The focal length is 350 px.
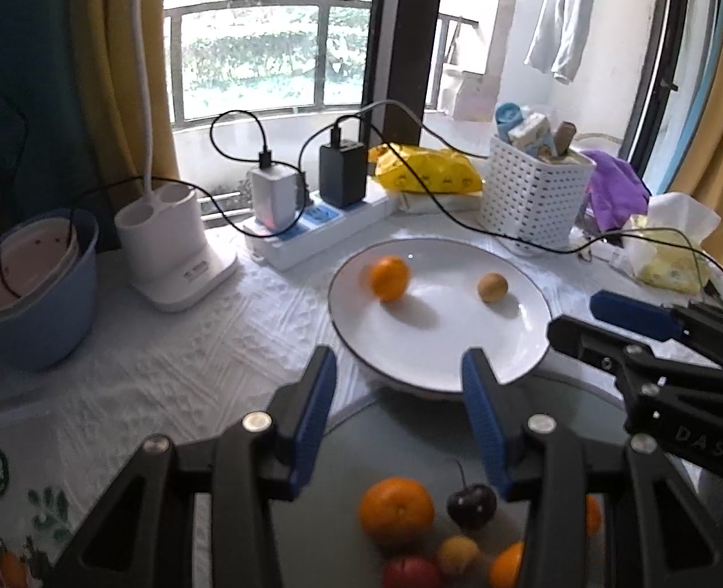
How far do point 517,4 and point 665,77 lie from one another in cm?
146.3

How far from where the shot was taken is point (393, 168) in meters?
0.388

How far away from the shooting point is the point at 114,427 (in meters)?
0.189

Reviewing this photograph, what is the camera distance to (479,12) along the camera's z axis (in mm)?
1499

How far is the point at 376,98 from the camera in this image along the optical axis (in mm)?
422

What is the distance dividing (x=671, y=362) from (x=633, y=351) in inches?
0.70

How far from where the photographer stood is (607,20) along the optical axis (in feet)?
2.681

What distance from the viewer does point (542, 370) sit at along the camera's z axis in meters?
0.247

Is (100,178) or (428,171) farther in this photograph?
(428,171)

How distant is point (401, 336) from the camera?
27.0 cm

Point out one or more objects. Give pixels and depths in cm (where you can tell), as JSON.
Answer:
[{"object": "dark cherry", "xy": [471, 506], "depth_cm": 15.4}, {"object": "white basket", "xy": [536, 197], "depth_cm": 31.5}, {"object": "blue bowl", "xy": [52, 326]}, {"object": "red fruit", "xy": [411, 580]}, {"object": "small yellow fruit", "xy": [457, 557], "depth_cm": 13.3}, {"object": "white plate", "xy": [433, 352], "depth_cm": 25.7}]

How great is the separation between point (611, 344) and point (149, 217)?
1.160 ft

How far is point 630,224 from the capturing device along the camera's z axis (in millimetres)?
351

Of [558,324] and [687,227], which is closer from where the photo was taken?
[558,324]

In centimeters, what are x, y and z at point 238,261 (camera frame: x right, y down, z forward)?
(-12.4, -3.1, 34.0)

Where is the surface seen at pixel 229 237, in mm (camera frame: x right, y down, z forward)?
(-145, -59, 363)

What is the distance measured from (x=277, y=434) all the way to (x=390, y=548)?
132 millimetres

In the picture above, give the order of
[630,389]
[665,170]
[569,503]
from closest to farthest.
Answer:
[569,503] < [630,389] < [665,170]
